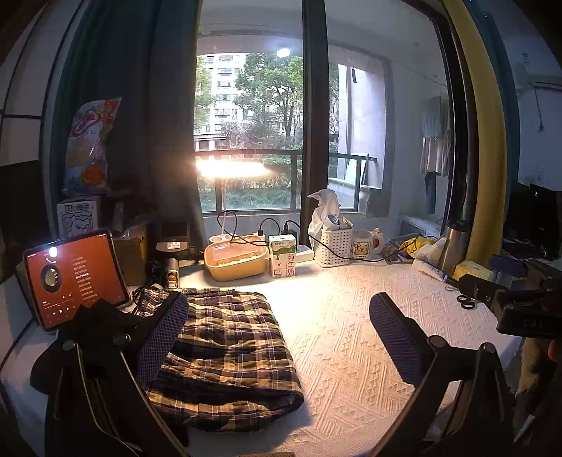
Operator: Does the yellow container seen at (229, 261) measure less than 20 centimeters from side to side?
Robot: Yes
Operator: I'd like the real length of the yellow container seen at (229, 261), please. Use centimeters.
Robot: 16.2
Operator: Estimate the distance between the camera and the white basket seen at (338, 240). Use centimeters.
Robot: 59.7
Operator: Checking: how far is the yellow container seen at (229, 261) from the white basket seen at (338, 240)? Use centimeters.
Robot: 30.4
Operator: Tell me the distance from the viewpoint to the yellow container seen at (229, 261). Use centimeters.
Robot: 52.3
